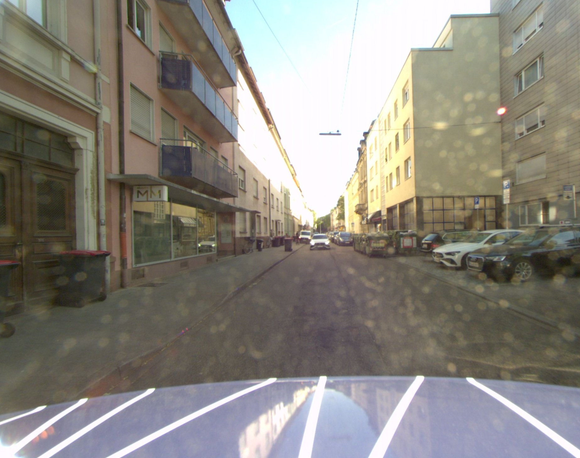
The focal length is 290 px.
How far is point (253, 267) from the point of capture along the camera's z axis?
13040 mm

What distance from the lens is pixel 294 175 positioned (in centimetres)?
5257

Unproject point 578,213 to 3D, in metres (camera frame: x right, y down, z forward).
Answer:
(13.99, -0.74, 12.28)

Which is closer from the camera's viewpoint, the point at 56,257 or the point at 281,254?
the point at 56,257

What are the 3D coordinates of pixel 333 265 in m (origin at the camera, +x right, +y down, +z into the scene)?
(2.18, 1.76, 13.62)

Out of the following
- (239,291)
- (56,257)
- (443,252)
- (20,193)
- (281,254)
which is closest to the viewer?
(20,193)

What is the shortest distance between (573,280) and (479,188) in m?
12.4

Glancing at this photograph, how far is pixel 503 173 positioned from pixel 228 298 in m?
20.0

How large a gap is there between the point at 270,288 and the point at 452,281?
579 cm

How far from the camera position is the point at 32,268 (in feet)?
19.1

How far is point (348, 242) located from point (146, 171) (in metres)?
24.8

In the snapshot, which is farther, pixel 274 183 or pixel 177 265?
pixel 274 183

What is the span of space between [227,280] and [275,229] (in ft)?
72.1

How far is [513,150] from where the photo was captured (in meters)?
16.8

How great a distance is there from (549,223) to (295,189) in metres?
44.6

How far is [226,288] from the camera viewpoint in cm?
844

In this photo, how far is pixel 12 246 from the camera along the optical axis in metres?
5.50

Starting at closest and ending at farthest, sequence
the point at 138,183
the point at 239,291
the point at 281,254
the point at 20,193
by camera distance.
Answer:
1. the point at 20,193
2. the point at 138,183
3. the point at 239,291
4. the point at 281,254

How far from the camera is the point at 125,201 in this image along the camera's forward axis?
8.01m

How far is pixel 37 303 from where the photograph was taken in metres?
5.87

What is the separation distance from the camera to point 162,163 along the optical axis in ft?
31.2

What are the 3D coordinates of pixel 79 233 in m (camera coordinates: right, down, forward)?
(-4.36, 0.12, 6.64)

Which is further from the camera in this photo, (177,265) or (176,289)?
(177,265)
